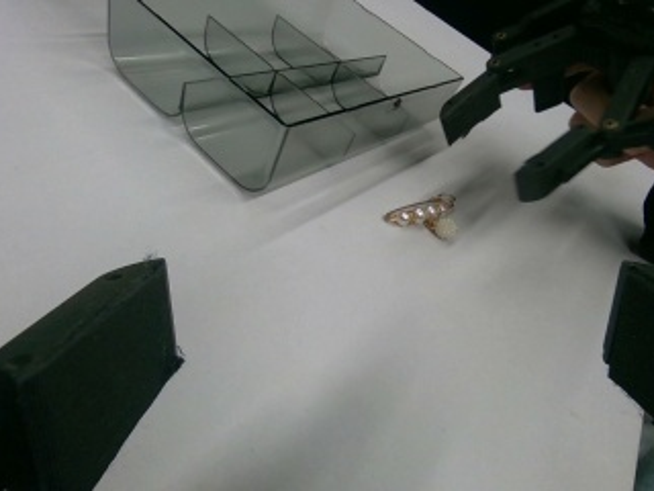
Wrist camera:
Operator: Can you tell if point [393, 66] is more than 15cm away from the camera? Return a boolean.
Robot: true
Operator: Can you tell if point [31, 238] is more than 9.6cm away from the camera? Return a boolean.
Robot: true
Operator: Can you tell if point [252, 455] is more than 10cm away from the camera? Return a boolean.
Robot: true
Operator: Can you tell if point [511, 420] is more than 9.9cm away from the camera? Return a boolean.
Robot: true
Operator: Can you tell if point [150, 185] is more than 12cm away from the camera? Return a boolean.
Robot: true
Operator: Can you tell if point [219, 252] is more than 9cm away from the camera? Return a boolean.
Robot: true
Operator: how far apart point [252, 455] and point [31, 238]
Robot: 10.6cm
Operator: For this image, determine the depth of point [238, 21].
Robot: 28.3cm
